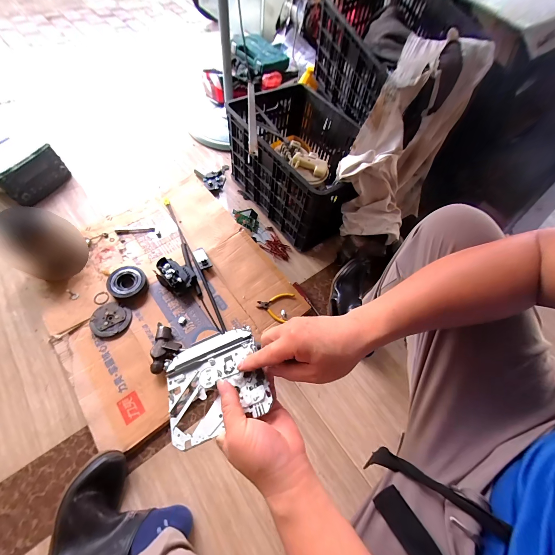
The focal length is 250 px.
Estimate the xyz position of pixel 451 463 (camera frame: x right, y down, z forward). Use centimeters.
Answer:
(21.3, 22.8, 30.8)

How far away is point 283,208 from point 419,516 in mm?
780

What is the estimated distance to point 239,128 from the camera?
2.661ft

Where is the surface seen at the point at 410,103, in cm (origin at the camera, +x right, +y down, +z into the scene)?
(42.0, -55.2, 79.8)

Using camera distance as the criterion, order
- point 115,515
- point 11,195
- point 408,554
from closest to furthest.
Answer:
1. point 408,554
2. point 115,515
3. point 11,195

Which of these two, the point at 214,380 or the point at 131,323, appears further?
the point at 131,323

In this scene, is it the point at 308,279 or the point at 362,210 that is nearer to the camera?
the point at 362,210

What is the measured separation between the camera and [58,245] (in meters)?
0.713

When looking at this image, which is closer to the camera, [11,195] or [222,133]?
[11,195]

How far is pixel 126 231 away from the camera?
863 millimetres

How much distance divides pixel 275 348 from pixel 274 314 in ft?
1.602

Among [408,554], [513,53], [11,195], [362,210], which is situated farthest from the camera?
[513,53]

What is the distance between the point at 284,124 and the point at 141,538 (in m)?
1.281

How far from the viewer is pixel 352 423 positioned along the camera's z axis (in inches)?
26.32

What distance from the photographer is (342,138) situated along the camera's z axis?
1024mm

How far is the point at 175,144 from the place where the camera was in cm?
110.5

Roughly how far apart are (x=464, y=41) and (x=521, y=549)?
45.62 inches

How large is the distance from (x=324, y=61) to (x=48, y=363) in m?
1.350

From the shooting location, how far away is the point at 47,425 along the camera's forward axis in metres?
0.603

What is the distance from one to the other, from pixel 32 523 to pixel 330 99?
1.575 meters

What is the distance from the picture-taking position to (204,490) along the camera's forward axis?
57.1cm

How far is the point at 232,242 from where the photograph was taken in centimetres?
85.1

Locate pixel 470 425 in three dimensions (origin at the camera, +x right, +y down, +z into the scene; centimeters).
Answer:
(25.1, 19.2, 32.6)
